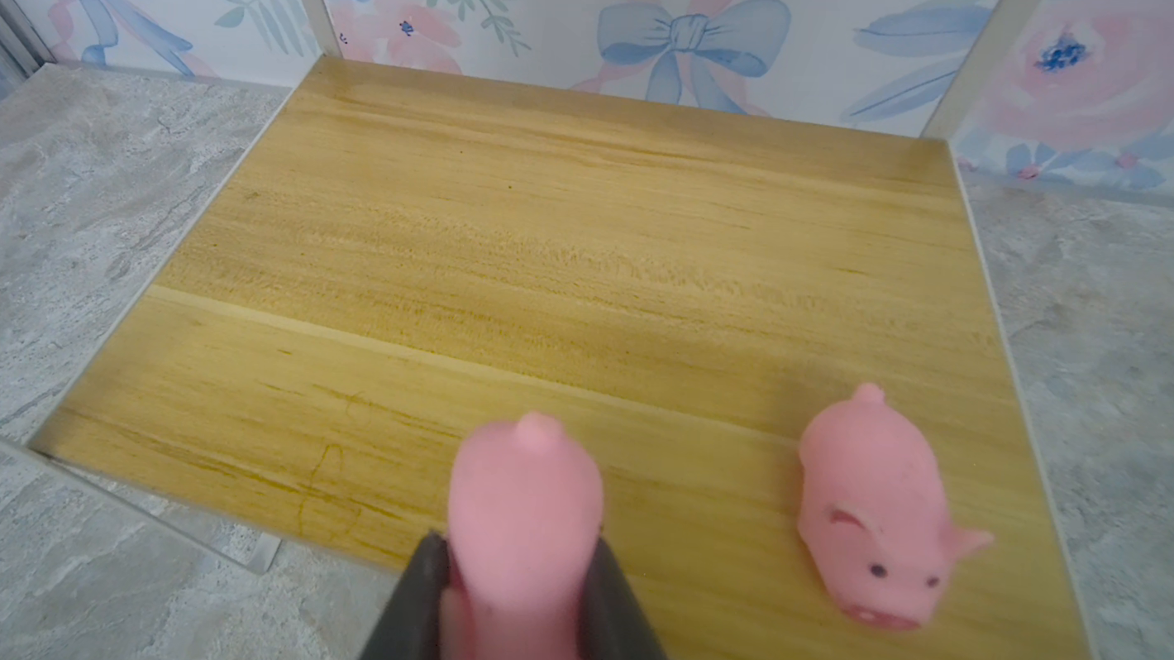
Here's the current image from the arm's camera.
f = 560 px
Tell me how far into the scene the small pink plastic pig near <877, 529> sits, measured from the camera. Report lengths in meters. Leave out the unit. -> 0.122
What would you say the width of the small pink plastic pig near <877, 529> is? Report lengths in meters. Leave out the unit. -> 0.035
